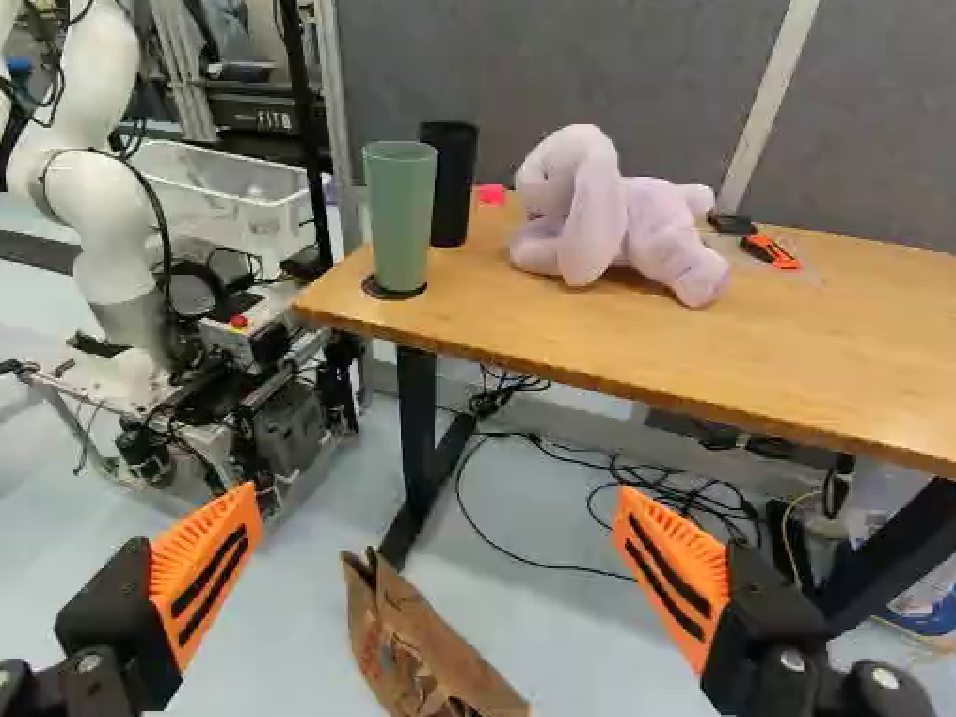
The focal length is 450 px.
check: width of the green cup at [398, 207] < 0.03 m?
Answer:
No
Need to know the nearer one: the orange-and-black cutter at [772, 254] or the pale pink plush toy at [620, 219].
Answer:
The pale pink plush toy
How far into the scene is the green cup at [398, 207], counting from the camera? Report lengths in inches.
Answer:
Roughly 20.8 in
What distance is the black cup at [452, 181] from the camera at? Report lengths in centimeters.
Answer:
Roughly 64.8 cm
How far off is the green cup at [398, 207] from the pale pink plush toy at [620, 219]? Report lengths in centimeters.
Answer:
Roughly 27.6 cm
